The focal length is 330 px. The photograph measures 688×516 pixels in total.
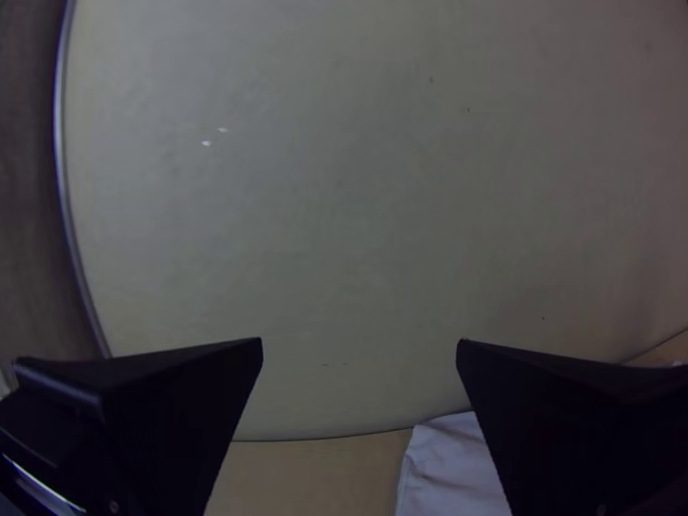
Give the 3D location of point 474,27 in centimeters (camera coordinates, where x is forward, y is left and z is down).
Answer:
(35.6, -17.9, -32.9)

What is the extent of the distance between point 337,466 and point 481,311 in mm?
316

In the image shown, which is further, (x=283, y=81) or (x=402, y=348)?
(x=402, y=348)

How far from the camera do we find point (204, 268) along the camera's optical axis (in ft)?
1.398

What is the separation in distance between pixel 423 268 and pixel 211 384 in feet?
1.281

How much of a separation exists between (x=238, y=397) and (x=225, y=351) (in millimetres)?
16

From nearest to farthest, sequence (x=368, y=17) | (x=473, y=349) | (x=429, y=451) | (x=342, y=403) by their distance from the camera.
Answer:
(x=473, y=349) < (x=368, y=17) < (x=429, y=451) < (x=342, y=403)

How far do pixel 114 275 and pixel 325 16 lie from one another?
48.3 cm

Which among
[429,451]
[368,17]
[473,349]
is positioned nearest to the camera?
[473,349]

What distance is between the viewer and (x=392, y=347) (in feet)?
1.513

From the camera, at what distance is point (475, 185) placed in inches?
16.18

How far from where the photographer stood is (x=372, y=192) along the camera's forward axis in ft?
1.346

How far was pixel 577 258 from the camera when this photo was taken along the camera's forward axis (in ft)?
1.432

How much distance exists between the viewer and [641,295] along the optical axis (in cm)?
45.5

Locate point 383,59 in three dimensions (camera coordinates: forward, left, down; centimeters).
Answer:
(36.9, -4.8, -25.6)

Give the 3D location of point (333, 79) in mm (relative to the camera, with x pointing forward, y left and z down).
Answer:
(374, 16, -225)

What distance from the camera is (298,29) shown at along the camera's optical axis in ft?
1.161

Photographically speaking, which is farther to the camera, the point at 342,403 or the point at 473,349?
the point at 342,403

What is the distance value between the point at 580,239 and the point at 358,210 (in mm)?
359

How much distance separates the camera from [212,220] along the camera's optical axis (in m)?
0.410

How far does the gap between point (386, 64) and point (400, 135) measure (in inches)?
3.88

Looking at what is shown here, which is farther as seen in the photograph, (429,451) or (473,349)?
(429,451)

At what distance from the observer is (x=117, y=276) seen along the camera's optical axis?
1.389 feet
